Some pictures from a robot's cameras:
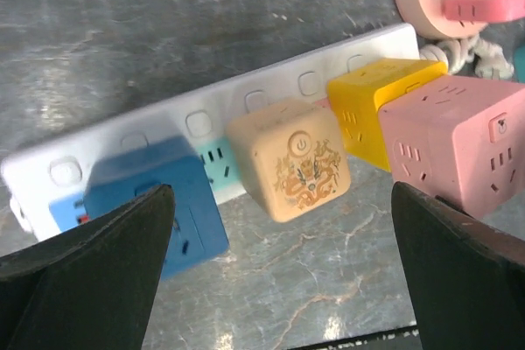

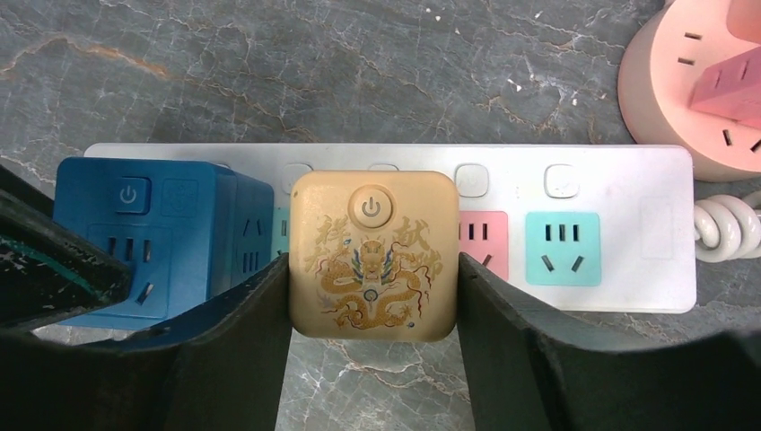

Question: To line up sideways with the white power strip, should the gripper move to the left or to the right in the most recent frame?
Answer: Right

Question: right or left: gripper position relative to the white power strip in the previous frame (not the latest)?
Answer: Right

